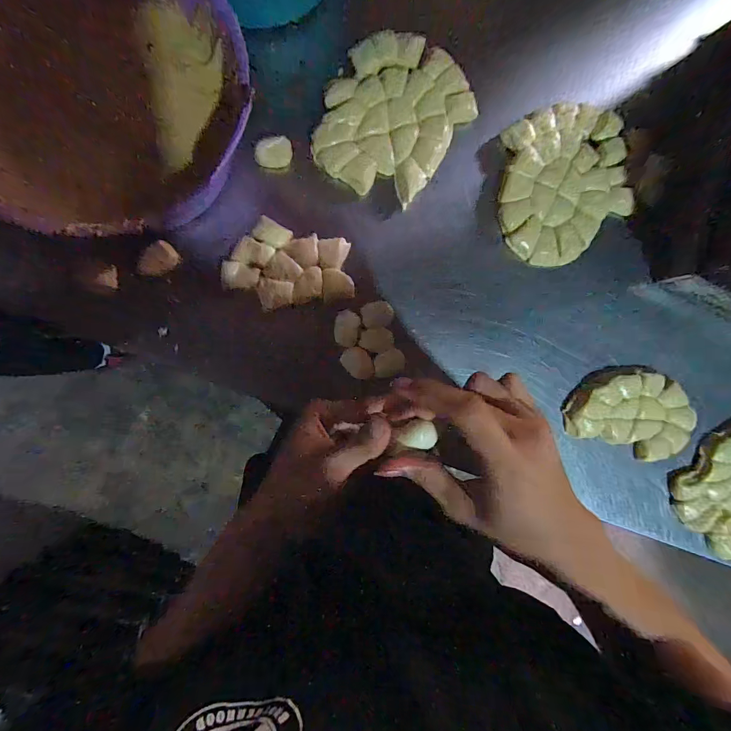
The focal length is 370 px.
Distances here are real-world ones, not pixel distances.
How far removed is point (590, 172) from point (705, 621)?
0.831 m

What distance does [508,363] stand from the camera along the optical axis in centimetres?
50.1

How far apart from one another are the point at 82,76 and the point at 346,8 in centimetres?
30.6

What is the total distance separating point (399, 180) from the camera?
0.470 meters

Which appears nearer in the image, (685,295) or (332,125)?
(332,125)

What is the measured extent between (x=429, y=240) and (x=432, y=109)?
0.159 metres

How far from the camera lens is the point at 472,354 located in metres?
0.492

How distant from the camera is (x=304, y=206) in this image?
0.463 m

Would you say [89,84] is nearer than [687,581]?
Yes

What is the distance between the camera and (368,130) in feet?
1.495

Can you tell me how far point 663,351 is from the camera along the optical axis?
1.734 feet

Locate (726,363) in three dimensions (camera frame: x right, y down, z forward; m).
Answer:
(0.524, -0.003, 0.535)

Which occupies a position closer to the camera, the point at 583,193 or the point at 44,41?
the point at 44,41

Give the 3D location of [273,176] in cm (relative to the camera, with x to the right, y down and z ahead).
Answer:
(-11.3, -23.3, 45.4)

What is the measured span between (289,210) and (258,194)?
0.133ft

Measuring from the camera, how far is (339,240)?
45.5 centimetres

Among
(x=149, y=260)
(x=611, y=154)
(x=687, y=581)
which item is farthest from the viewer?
(x=687, y=581)

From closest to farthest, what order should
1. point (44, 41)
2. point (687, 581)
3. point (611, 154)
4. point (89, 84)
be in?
point (44, 41)
point (89, 84)
point (611, 154)
point (687, 581)

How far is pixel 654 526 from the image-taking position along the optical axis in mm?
536

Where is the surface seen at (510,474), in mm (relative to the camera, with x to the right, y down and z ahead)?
(79, 59, 200)

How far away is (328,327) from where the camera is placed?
18.15 inches

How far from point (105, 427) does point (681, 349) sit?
0.741 m

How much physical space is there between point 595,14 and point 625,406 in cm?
54.3
